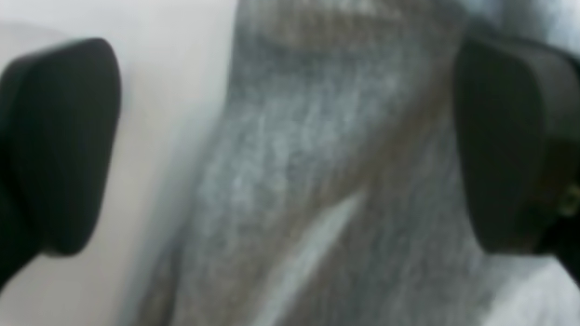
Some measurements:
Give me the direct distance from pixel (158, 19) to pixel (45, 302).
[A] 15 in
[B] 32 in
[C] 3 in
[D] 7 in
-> C
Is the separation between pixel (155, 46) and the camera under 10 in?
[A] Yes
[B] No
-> A
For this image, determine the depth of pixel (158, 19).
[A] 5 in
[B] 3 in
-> A
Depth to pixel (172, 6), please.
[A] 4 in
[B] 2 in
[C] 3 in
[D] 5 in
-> D
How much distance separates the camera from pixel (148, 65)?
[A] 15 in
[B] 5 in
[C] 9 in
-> B
